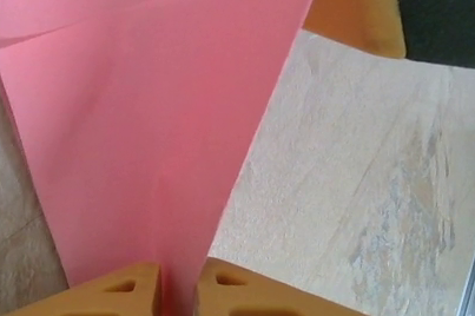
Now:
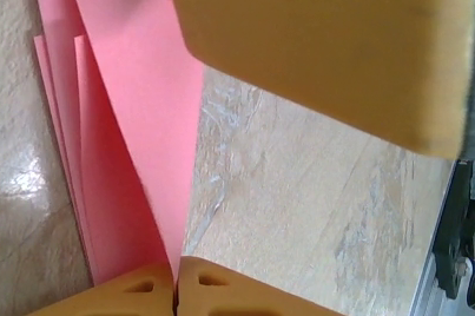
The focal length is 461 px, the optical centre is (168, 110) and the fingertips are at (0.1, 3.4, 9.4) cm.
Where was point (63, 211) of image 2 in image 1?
[15, 236]
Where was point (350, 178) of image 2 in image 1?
[363, 181]
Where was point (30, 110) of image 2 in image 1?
out of view
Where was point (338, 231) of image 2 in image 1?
[352, 237]
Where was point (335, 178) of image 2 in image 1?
[343, 183]
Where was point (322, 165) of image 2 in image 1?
[324, 170]
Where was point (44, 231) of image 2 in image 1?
out of view
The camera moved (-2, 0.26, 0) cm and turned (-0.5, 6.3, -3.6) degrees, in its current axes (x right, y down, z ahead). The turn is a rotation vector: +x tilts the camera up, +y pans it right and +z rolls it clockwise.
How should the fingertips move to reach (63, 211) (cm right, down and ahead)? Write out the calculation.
In image 1: (15, 236)
Lens distortion: small
With the camera's turn undone = (15, 236) rotated by (0.5, -6.3, 3.6) degrees = (-51, 225)
Disparity in x = -51 - 63 = -114 px
Pixels from centre = -51 - 168 = -219 px
Depth = (focal length * move right - pixels from centre * move ahead) / disparity = (461 * (-2) - (-219) * 0) / (-114) = (-922 - 0) / (-114) = -922 / (-114) = 8.1 cm
Right of the camera = (x - centre x) * depth / focal length = (63 - 168) * 8.1 / 461 = -1.8 cm
Down from the camera = (y - centre y) * depth / focal length = (211 - 110) * 8.1 / 461 = 1.8 cm
Offset = (right, down, depth) - fingertips = (-1.8, 1.8, 8.1) - (0.1, 3.4, 9.4) = (-1.9, -1.6, -1.3) cm
Would closing now pinch that exact spot? no
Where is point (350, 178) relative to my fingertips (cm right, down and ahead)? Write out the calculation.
In image 1: (363, 181)
Lens distortion: small
With the camera's turn undone = (363, 181) rotated by (0.5, -6.3, 3.6) degrees = (301, 184)
Disparity in x = 301 - 350 = -49 px
Pixels from centre = 301 - 168 = 133 px
Depth = (focal length * move right - pixels from centre * move ahead) / disparity = (461 * (-2) - 133 * 0) / (-49) = (-922 - 0) / (-49) = -922 / (-49) = 18.8 cm
Right of the camera = (x - centre x) * depth / focal length = (350 - 168) * 18.8 / 461 = 7.4 cm
Down from the camera = (y - centre y) * depth / focal length = (178 - 110) * 18.8 / 461 = 2.8 cm
Offset = (right, down, depth) - fingertips = (7.4, 2.8, 18.8) - (0.1, 3.4, 9.4) = (7.3, -0.6, 9.4) cm
Would closing now pinch that exact spot? no
